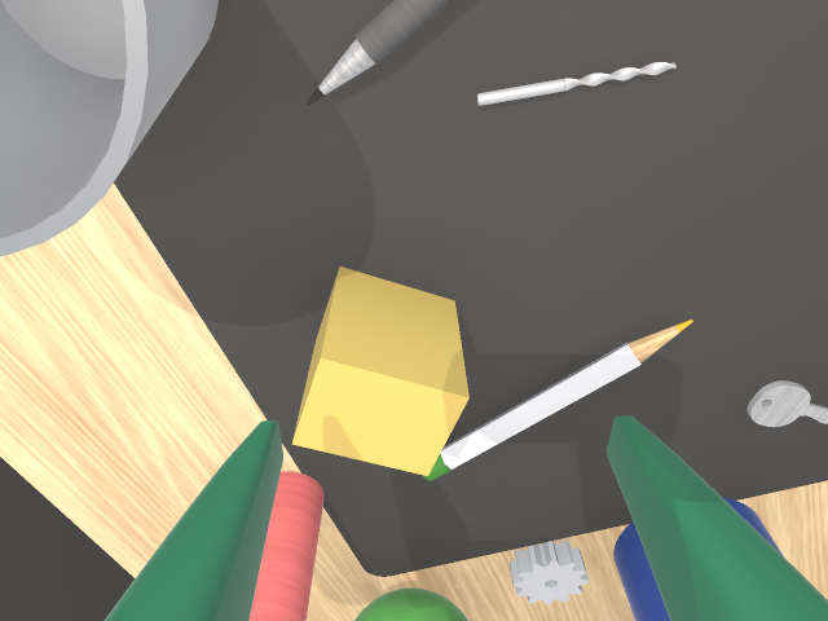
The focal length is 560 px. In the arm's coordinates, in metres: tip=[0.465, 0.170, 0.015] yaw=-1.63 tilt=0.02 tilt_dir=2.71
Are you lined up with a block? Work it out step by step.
Block: at (383, 375)
Spot straight below the gripper: (432, 273)
Error right in the image ≈ -0.015 m
Error up in the image ≈ -0.003 m
Image right, in the arm's axes = (cos(yaw), sin(yaw)) = (cos(-1.63), sin(-1.63)) = (-0.059, -0.998)
Image up, in the arm's axes = (-sin(yaw), cos(yaw)) = (0.998, -0.059)
Move = error right × image right + error up × image up = -0.015 × (-0.059, -0.998) + (-0.003) × (0.998, -0.059) = (-0.002, 0.015) m
Target = tip + move = (0.465, 0.170) + (-0.002, 0.015) = (0.463, 0.185) m
Distance to move = √((-0.002)² + 0.015²) = 0.015 m
Lined up (within 0.02 m)? 0.015 < 0.02, so yes
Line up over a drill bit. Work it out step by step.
Drill bit: at (568, 83)
Spot straight below the gripper: (432, 273)
Error right in the image ≈ 0.038 m
Error up in the image ≈ 0.064 m
Image right, in the arm's axes = (cos(yaw), sin(yaw)) = (cos(-1.63), sin(-1.63)) = (-0.059, -0.998)
Image up, in the arm's axes = (-sin(yaw), cos(yaw)) = (0.998, -0.059)
Move = error right × image right + error up × image up = 0.038 × (-0.059, -0.998) + 0.064 × (0.998, -0.059) = (0.062, -0.042) m
Target = tip + move = (0.465, 0.170) + (0.062, -0.042) = (0.527, 0.128) m
Distance to move = √(0.062² + (-0.042)²) = 0.075 m
Lined up before moving (within 0.02 m)? 0.075 ≥ 0.02, so no
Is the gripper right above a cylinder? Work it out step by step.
Cylinder: at (289, 550)
Spot straight below the gripper: (432, 273)
Error right in the image ≈ -0.055 m
Error up in the image ≈ -0.100 m
Image right, in the arm's axes = (cos(yaw), sin(yaw)) = (cos(-1.63), sin(-1.63)) = (-0.059, -0.998)
Image up, in the arm's axes = (-sin(yaw), cos(yaw)) = (0.998, -0.059)
Move = error right × image right + error up × image up = -0.055 × (-0.059, -0.998) + (-0.100) × (0.998, -0.059) = (-0.097, 0.061) m
Target = tip + move = (0.465, 0.170) + (-0.097, 0.061) = (0.368, 0.231) m
Distance to move = √((-0.097)² + 0.061²) = 0.115 m
Lined up (within 0.02 m)? 0.115 ≥ 0.02, so no
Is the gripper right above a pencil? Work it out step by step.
Pencil: at (551, 400)
Spot straight below the gripper: (432, 273)
Error right in the image ≈ 0.047 m
Error up in the image ≈ -0.051 m
Image right, in the arm's axes = (cos(yaw), sin(yaw)) = (cos(-1.63), sin(-1.63)) = (-0.059, -0.998)
Image up, in the arm's axes = (-sin(yaw), cos(yaw)) = (0.998, -0.059)
Move = error right × image right + error up × image up = 0.047 × (-0.059, -0.998) + (-0.051) × (0.998, -0.059) = (-0.054, -0.044) m
Target = tip + move = (0.465, 0.170) + (-0.054, -0.044) = (0.411, 0.126) m
Distance to move = √((-0.054)² + (-0.044)²) = 0.070 m
Lined up (within 0.02 m)? 0.070 ≥ 0.02, so no
